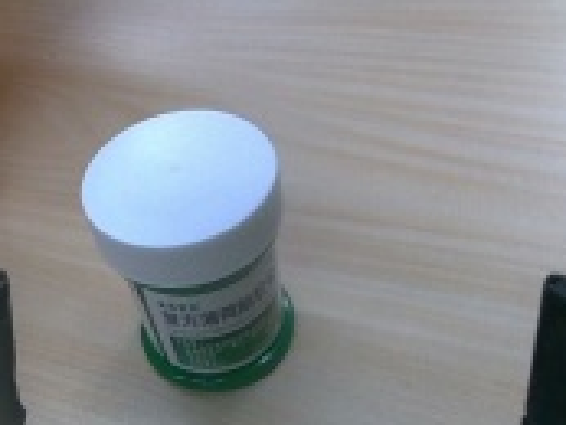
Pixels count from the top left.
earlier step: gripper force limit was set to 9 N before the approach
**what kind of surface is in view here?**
a light wood-grain tabletop

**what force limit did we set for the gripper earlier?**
9 N

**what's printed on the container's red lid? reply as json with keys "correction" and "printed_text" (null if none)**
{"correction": "the lid is white, not red", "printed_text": null}

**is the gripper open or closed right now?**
open

**Checking: how far is the small jar at pixel x=188, y=246 from my camera right now?**
about 128 mm

